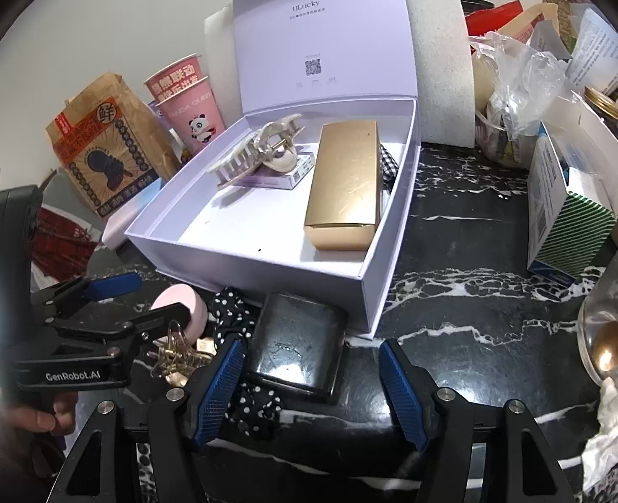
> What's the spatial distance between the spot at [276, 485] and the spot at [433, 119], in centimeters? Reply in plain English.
The direct distance between the spot at [276, 485] and the spot at [433, 119] works out to 33.0 cm.
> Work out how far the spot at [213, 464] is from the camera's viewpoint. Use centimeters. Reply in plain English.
From where the picture was taken, the spot at [213, 464] is about 10.8 cm away.
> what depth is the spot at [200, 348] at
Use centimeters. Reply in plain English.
From where the picture was taken, the spot at [200, 348] is about 14.4 cm away.
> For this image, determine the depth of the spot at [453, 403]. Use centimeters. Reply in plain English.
Looking through the camera, the spot at [453, 403] is about 5.8 cm away.
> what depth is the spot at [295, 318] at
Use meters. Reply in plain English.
The z-distance from the camera to the spot at [295, 318] is 0.118 m.
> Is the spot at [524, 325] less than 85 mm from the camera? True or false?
false
